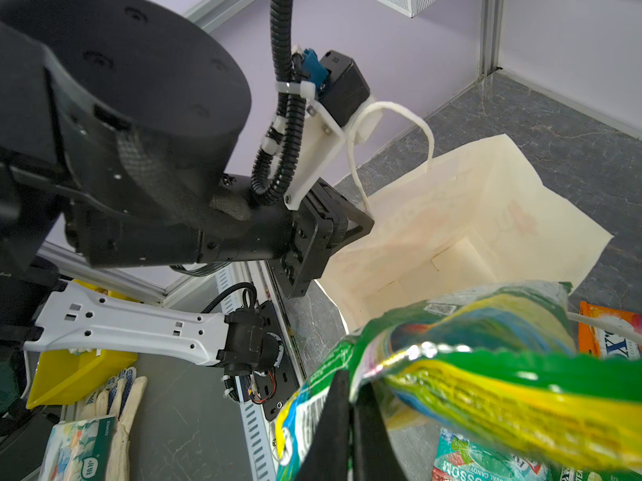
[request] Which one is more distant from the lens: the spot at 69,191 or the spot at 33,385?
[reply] The spot at 33,385.
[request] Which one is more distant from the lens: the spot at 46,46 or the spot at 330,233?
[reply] The spot at 330,233.
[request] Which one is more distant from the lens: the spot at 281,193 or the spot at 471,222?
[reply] The spot at 471,222.
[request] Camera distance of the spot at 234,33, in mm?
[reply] 443 millimeters.
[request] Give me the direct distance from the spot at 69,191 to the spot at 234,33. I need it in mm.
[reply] 438 millimeters.
